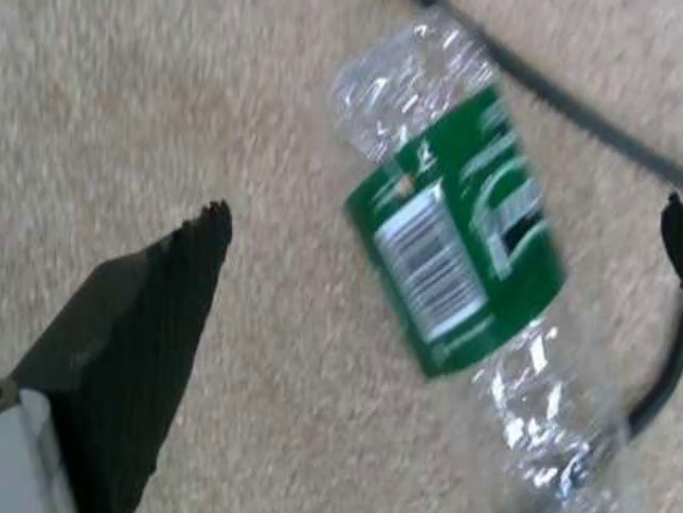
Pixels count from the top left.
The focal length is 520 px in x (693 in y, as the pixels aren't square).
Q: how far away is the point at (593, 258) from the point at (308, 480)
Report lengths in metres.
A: Going straight from the point at (308, 480) to the point at (593, 258) covers 0.132m.
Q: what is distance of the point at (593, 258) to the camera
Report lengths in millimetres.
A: The z-distance from the camera to the point at (593, 258) is 205mm.
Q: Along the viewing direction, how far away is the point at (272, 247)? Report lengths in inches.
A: From the lens, the point at (272, 247) is about 7.7in away.
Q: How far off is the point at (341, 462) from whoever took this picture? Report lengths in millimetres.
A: From the lens, the point at (341, 462) is about 191mm away.
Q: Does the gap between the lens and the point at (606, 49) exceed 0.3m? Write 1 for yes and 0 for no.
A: 0
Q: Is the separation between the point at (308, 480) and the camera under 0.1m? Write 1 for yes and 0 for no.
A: 0
